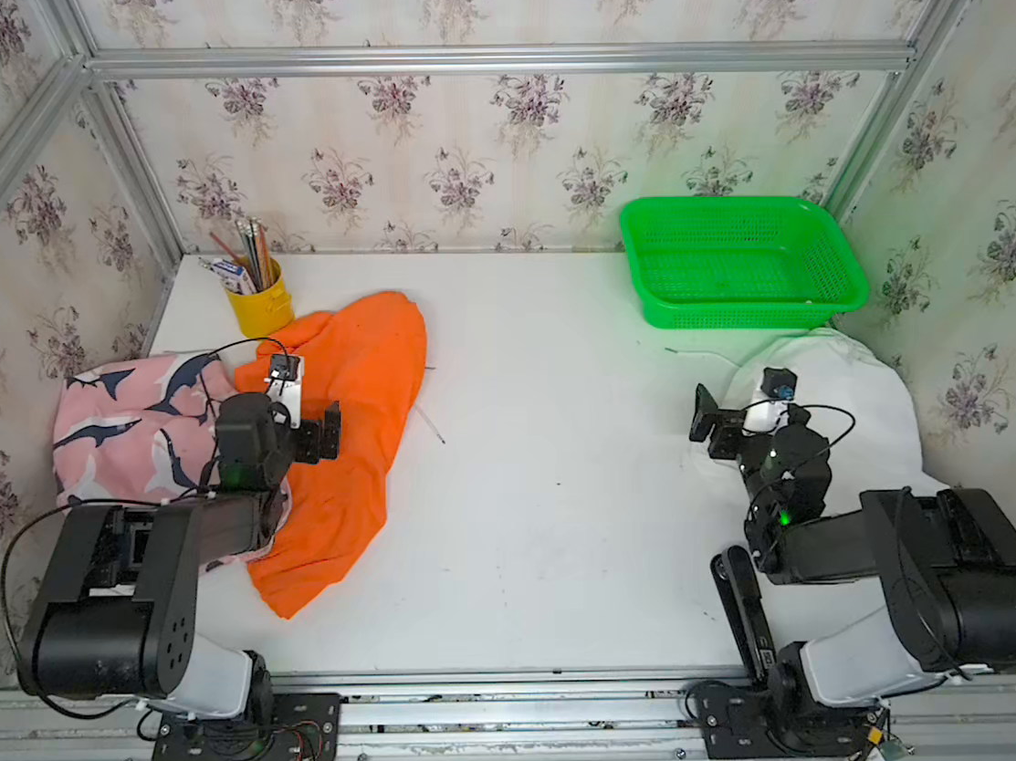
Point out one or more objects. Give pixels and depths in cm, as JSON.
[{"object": "green plastic basket", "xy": [698, 264], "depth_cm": 122.7}]
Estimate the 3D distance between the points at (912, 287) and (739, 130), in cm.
36.2
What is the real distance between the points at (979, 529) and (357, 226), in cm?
99.3
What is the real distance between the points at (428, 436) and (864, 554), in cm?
58.4
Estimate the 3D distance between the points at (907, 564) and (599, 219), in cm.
83.4
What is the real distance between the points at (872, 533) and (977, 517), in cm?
7.3
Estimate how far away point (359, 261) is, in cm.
126.4
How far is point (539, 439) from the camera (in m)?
0.980
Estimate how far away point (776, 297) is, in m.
1.172
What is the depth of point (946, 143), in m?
0.949
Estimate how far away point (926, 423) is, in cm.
99.5
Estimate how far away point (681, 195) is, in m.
1.187
